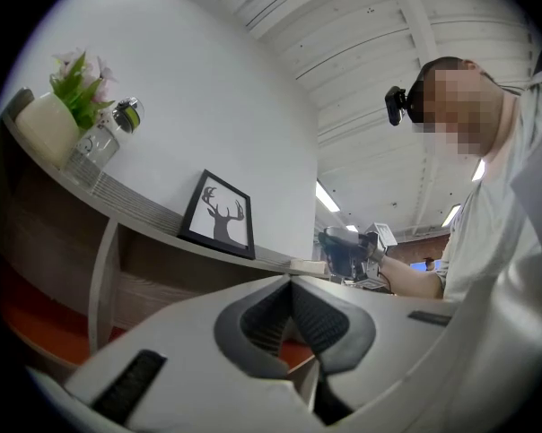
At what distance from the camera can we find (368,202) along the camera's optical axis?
2.492m

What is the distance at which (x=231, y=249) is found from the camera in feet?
0.803

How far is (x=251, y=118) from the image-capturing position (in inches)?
18.56

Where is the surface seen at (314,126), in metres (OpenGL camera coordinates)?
(0.360, 0.763, -0.979)

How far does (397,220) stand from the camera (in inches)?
113.61

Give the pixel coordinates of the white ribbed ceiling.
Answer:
[373,47]

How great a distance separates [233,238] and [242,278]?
0.150 m

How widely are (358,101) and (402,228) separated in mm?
4254

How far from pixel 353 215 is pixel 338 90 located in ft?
9.801

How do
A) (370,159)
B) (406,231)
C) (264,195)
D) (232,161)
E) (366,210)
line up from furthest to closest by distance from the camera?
1. (406,231)
2. (366,210)
3. (370,159)
4. (264,195)
5. (232,161)

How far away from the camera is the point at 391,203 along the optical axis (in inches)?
90.88

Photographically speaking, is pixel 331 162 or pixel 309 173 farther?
pixel 331 162

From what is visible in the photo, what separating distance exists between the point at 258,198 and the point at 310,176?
1.475 ft

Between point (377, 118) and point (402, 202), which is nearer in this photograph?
point (377, 118)

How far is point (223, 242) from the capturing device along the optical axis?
242 millimetres

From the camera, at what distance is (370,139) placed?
1.293 meters

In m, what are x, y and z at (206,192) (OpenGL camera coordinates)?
(-0.140, 0.052, -0.280)

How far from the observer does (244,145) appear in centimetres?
43.1
